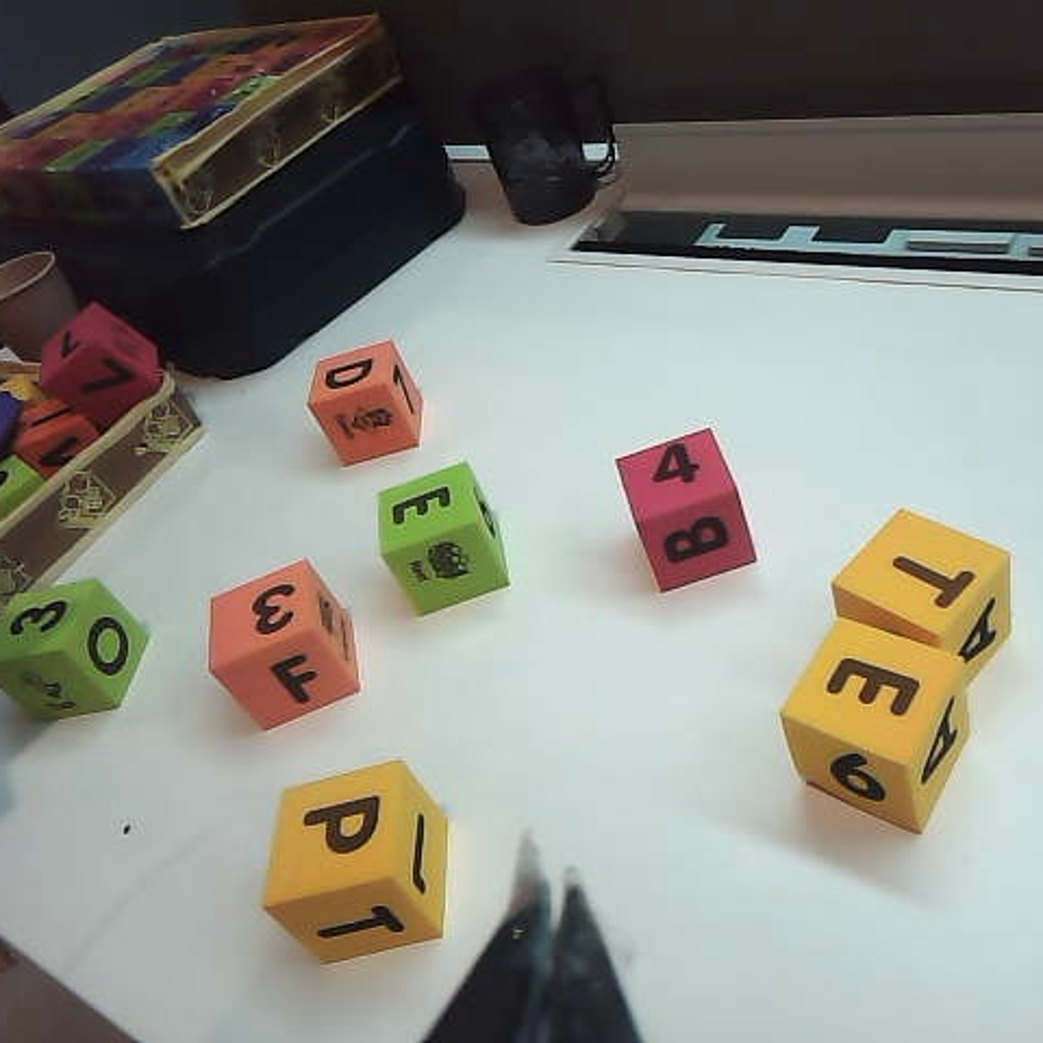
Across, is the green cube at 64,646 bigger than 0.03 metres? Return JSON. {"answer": true}
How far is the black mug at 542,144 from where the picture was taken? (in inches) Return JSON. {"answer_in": 30.9}
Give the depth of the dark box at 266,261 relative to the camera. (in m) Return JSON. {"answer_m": 0.730}
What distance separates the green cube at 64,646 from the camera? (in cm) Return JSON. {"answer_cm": 49.9}
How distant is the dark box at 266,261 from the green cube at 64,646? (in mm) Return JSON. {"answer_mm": 343}
